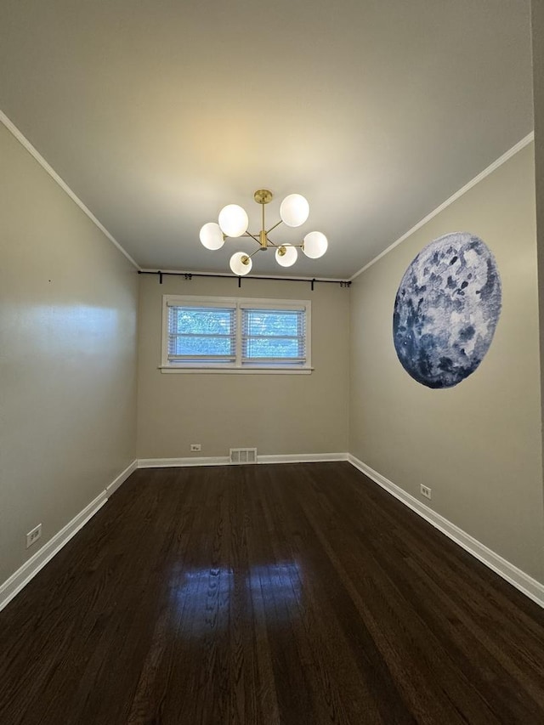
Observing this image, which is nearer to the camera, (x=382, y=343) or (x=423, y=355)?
(x=423, y=355)

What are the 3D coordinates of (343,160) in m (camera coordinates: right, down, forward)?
(0.46, -1.31, 1.86)

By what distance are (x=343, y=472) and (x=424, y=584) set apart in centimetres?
194

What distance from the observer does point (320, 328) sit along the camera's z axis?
13.9ft

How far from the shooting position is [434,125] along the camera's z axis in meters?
1.59

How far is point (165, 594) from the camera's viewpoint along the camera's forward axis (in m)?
1.68

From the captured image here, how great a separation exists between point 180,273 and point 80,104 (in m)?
2.50

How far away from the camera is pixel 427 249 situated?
2.55 m

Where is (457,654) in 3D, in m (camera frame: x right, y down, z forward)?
(0.86, 1.35, 1.34)

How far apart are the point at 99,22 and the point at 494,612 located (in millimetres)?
3325

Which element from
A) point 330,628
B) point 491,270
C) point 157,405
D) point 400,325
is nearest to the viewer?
point 330,628

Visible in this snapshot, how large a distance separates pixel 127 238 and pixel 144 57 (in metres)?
2.00

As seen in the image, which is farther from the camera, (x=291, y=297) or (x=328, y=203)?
(x=291, y=297)

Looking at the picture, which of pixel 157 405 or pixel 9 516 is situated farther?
pixel 157 405

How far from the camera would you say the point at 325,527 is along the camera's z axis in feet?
7.89

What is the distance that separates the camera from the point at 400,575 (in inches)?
72.7

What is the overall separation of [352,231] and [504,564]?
2.86 meters

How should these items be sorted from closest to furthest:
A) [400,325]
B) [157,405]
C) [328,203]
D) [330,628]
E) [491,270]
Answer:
[330,628]
[491,270]
[328,203]
[400,325]
[157,405]

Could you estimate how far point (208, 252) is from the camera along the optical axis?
11.0 feet

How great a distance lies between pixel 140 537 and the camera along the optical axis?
2254 millimetres

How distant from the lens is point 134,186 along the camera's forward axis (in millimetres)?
2158

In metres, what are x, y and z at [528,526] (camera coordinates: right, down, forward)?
(1.53, 0.98, 1.72)

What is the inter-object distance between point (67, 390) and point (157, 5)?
2.26 m
